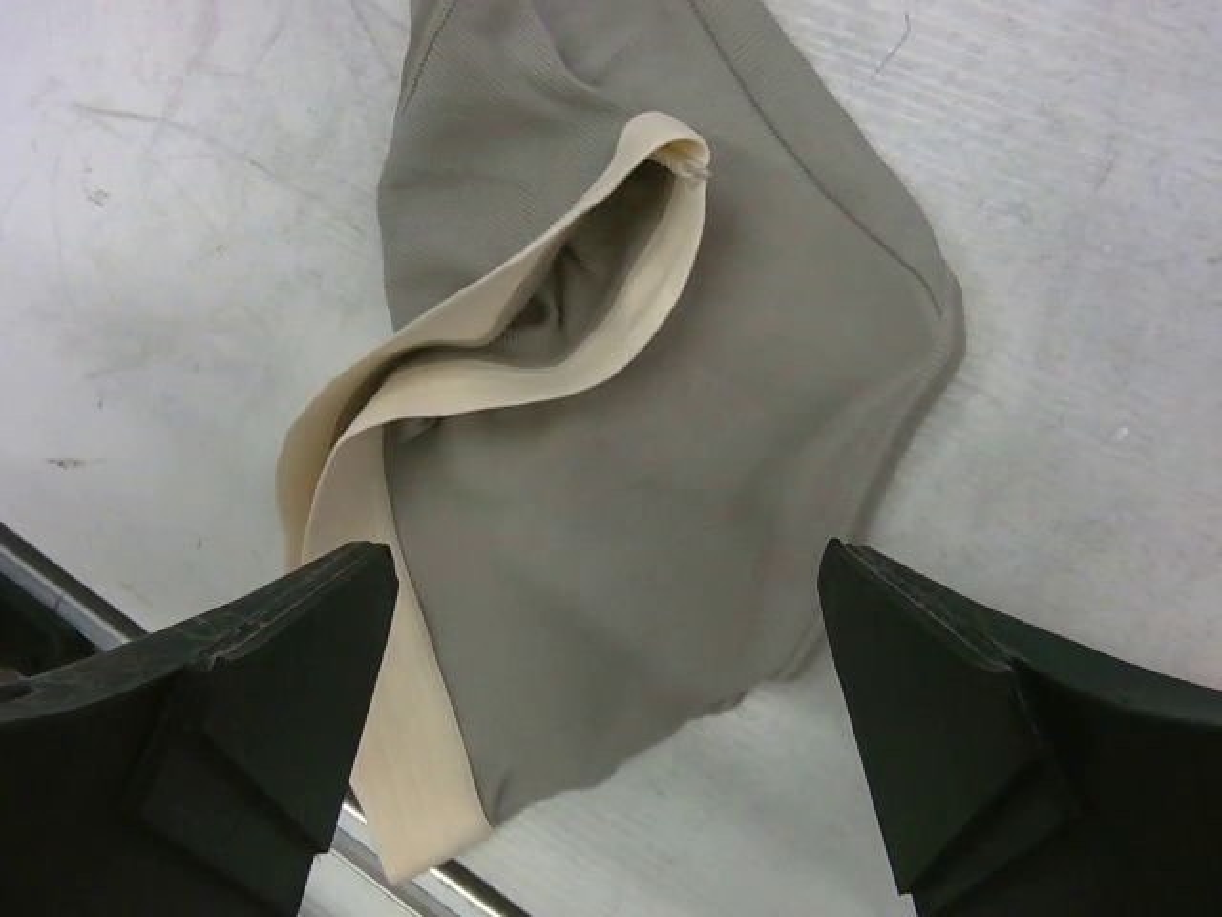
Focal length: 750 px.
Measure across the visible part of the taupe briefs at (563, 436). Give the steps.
Real size ≈ 14.1 cm
Endpoints: (345, 372), (858, 523)
Size in the image = √((858 - 345)² + (523 - 372)²) = 535 px
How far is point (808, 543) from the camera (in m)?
0.194
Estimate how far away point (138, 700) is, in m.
0.073
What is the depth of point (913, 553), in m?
0.213
